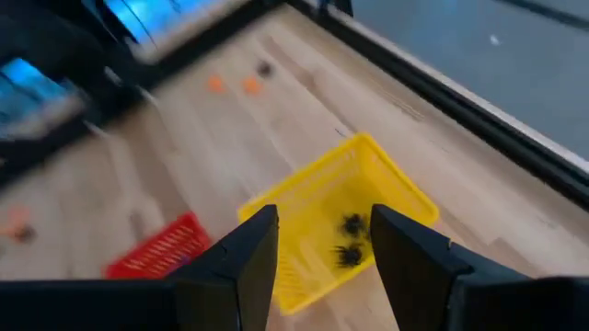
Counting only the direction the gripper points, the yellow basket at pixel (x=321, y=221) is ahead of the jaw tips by 186 millimetres.
